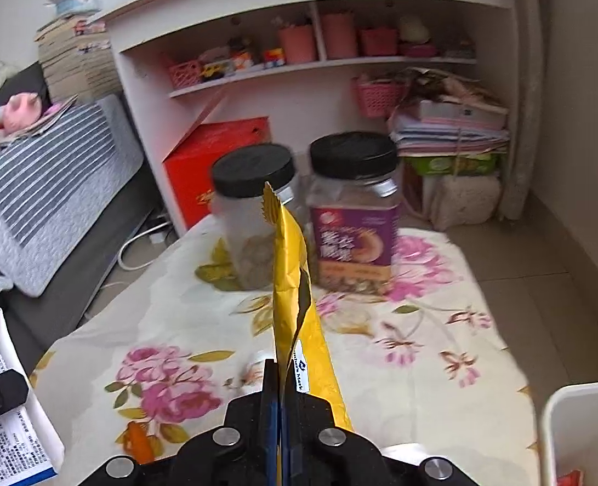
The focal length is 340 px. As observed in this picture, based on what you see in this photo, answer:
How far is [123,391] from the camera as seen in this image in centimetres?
31.9

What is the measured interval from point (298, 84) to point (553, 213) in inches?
36.24

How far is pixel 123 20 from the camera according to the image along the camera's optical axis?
1.992 feet

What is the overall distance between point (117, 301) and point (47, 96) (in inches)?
35.26

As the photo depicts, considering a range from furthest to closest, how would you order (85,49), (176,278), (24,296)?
(85,49) > (24,296) > (176,278)

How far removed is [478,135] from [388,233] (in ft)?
2.09

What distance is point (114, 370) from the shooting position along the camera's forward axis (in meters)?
0.35

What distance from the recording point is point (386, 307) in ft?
1.20

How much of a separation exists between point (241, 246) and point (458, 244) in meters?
0.68

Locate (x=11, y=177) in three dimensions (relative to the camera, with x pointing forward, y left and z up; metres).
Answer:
(0.552, 0.646, 0.177)

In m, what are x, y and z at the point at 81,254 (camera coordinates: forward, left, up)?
(0.798, 0.602, -0.015)

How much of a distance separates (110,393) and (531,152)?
1027 millimetres

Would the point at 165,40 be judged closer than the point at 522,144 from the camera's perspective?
No

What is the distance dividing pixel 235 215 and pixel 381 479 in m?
0.32

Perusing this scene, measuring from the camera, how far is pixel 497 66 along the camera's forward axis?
0.73 metres

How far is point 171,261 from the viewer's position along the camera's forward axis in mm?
510

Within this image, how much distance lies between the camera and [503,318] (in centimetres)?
62.7

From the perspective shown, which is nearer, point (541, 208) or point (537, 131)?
point (537, 131)

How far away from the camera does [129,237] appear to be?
105.6cm

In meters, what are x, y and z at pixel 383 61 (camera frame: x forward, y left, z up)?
(0.899, -0.260, 0.560)

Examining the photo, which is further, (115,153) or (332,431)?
(115,153)

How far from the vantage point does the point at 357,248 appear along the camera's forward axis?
355 millimetres

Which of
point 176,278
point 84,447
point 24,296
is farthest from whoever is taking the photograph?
point 24,296
